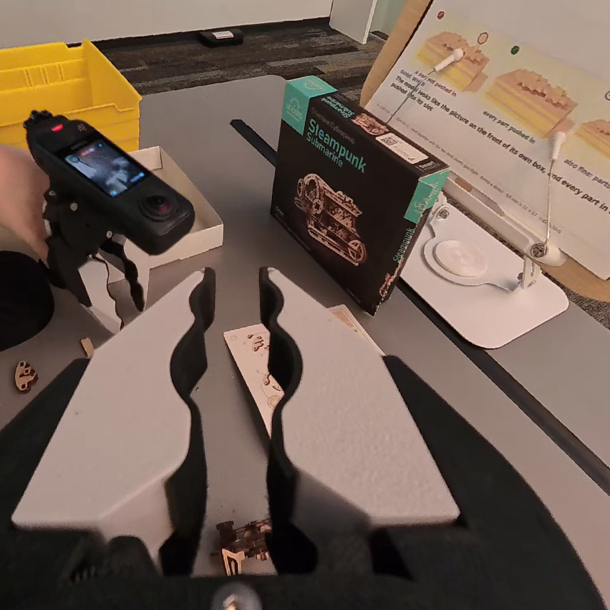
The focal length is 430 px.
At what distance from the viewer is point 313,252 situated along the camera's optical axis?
52.8 centimetres

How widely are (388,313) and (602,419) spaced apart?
218 millimetres

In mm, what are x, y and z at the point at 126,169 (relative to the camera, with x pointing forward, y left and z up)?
(271, 119, 88)

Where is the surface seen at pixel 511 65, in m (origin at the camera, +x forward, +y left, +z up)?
(0.400, -0.168, 0.202)

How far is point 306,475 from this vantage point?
70 mm

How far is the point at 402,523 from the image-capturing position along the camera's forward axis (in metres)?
0.07

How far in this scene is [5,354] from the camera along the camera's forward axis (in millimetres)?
370

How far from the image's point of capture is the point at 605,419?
462mm

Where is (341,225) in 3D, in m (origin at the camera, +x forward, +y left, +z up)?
(0.462, -0.033, 0.082)

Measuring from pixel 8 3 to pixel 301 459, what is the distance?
3077 mm

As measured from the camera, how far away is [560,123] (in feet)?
1.25

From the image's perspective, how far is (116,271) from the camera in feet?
1.43

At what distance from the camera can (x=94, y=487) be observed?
6.4cm

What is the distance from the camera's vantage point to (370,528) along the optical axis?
65mm
